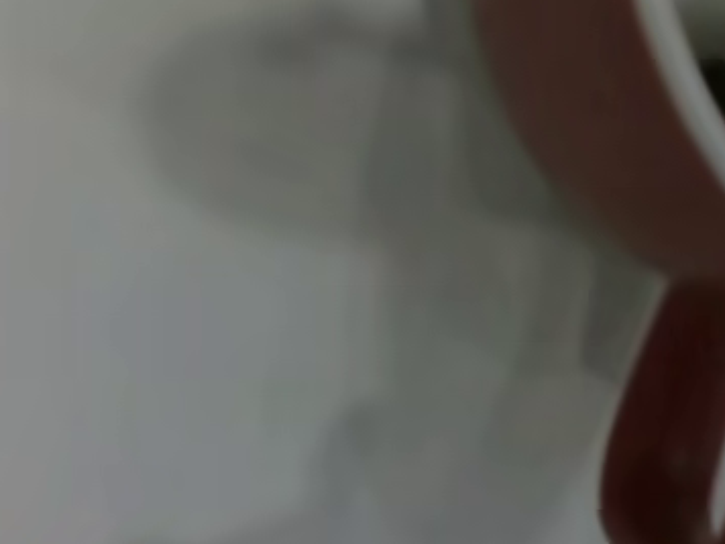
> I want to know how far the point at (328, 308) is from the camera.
about 19.5 centimetres
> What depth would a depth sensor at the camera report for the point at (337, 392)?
about 19.7 centimetres
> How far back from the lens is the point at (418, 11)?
about 18.9 centimetres
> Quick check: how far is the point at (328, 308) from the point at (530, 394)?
about 3.5 centimetres
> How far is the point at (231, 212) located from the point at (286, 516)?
about 4.9 centimetres
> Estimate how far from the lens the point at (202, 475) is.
about 20.0 centimetres
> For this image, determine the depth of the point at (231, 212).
about 19.4 centimetres
